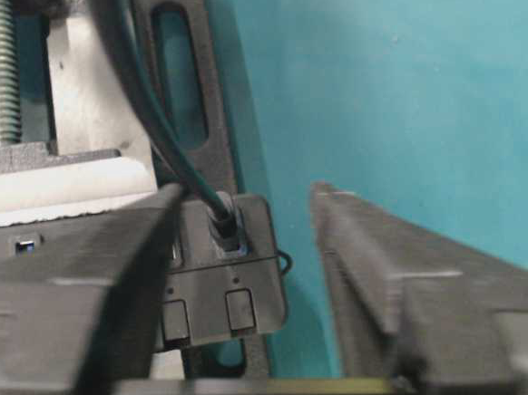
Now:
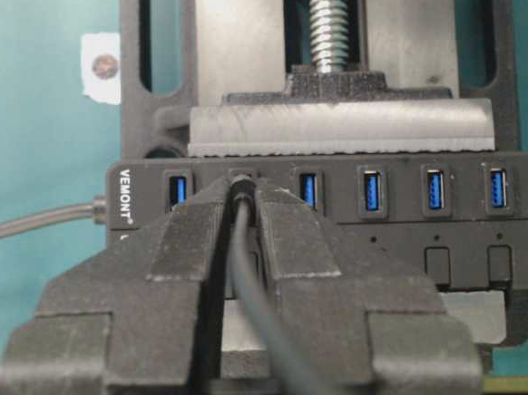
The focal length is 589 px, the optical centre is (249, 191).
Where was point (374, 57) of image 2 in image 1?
[61, 129]
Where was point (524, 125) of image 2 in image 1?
[251, 181]
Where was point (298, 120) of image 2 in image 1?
out of view
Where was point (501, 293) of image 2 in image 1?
[178, 351]
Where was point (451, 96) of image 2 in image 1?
[118, 156]
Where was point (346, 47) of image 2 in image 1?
[15, 122]
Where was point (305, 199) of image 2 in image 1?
out of view
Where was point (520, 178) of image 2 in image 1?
[187, 229]
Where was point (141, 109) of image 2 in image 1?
out of view
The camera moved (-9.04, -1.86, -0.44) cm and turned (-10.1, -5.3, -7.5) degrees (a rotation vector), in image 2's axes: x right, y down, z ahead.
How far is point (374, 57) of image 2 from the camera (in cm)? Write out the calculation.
Same point in image 1: (61, 129)
Lens distortion: small
Without the rotation = (61, 129) rotated by (10.1, 5.3, 7.5) degrees = (130, 3)
Disparity in x = 130 - 374 = -244 px
Pixels from centre = 130 - 249 = -119 px
Depth = (focal length · move right - pixels from centre · move ahead) / disparity = (589 · (-9.04) - (-119) · (-0.44)) / (-244) = (-5324.56 - 52.36) / (-244) = -5376.92 / (-244) = 22.0 cm
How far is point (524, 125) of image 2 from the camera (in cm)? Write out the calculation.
Same point in image 1: (251, 181)
Lens distortion: small
Without the rotation = (251, 181) rotated by (10.1, 5.3, 7.5) degrees = (314, 80)
Disparity in x = 314 - 524 = -210 px
Pixels from centre = 314 - 249 = 65 px
Depth = (focal length · move right - pixels from centre · move ahead) / disparity = (589 · (-9.04) - 65 · (-0.44)) / (-210) = (-5324.56 - (-28.6)) / (-210) = -5295.96 / (-210) = 25.2 cm
